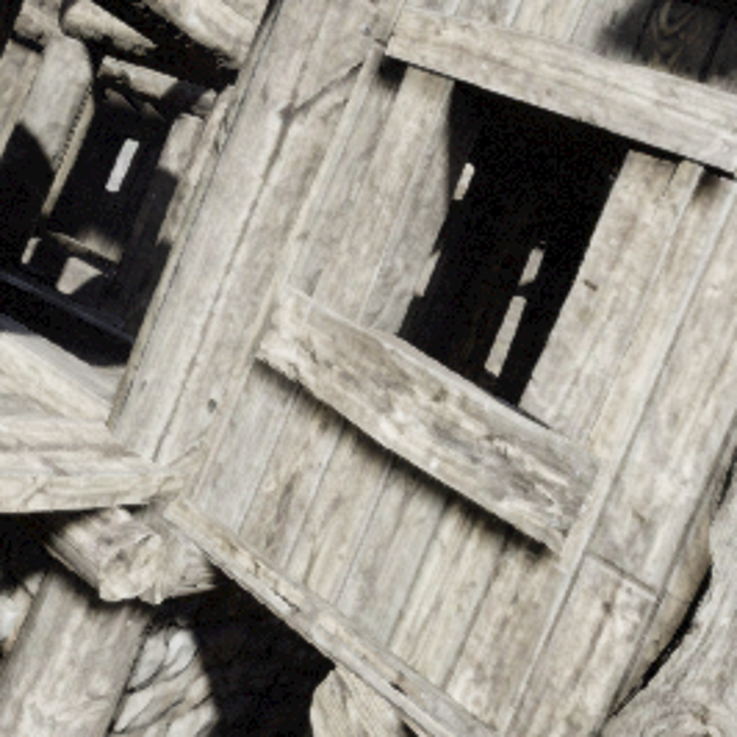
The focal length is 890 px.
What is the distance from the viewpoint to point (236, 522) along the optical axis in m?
3.65

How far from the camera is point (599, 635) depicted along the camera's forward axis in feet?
10.1

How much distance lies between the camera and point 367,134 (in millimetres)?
3613

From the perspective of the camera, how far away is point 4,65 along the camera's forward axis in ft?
32.3

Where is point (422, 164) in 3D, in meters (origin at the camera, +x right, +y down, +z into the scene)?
(0.18, -0.80, 3.47)

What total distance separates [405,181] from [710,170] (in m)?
1.02

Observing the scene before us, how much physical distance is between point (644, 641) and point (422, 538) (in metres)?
0.75

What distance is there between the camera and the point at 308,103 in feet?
11.7

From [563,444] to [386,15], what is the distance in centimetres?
186

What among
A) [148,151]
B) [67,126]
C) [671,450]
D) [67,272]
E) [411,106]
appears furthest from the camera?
[148,151]

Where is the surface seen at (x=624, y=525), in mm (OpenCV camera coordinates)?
(761, 472, 3068)

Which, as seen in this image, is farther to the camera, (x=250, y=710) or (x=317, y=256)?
(x=250, y=710)

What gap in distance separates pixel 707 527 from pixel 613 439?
0.36 meters

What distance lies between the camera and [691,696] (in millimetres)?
2859

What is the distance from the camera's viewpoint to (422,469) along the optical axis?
10.7 ft

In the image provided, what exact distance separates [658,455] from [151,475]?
1.81 meters

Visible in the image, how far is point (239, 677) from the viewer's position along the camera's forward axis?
516cm

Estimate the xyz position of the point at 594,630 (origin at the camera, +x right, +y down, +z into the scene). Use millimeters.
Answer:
(664, 801, 3073)

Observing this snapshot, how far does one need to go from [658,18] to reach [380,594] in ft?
7.33

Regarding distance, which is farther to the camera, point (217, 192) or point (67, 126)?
point (67, 126)

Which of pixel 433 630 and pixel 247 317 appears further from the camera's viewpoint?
pixel 247 317

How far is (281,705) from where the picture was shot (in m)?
5.63

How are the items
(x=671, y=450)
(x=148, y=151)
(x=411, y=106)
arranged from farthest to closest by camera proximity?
(x=148, y=151) → (x=411, y=106) → (x=671, y=450)
